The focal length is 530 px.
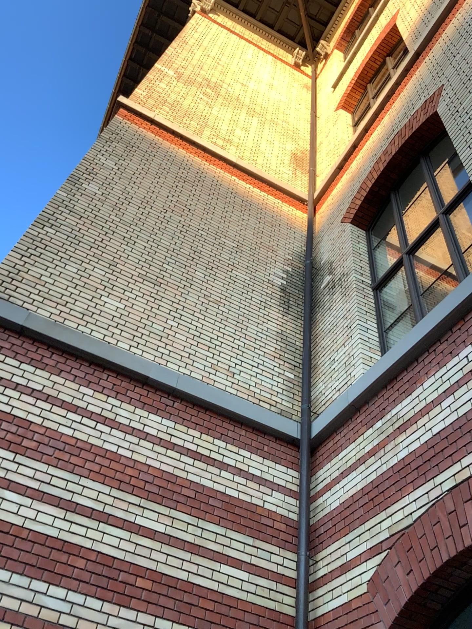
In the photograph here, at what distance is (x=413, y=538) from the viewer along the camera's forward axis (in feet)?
11.1

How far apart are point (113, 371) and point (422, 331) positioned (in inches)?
106

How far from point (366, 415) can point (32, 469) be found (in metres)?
2.75

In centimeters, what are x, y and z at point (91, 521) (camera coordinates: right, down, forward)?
(-105, 155, 384)

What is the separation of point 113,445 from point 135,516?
0.61 meters

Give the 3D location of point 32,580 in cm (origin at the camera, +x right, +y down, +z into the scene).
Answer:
(-133, 177, 343)

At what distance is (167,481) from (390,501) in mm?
1774

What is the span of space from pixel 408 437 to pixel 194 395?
1.99 metres

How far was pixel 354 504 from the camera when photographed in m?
4.16

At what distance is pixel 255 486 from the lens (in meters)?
4.68

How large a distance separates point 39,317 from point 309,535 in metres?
3.07

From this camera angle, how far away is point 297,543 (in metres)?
4.40

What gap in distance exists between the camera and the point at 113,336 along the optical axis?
499 centimetres

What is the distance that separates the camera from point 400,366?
14.3 feet

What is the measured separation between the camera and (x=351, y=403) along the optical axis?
478 cm

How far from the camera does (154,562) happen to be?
385 centimetres

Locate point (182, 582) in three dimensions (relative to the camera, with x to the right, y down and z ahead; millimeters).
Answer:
(-388, 2003, 3840)

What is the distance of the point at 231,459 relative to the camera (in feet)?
15.6
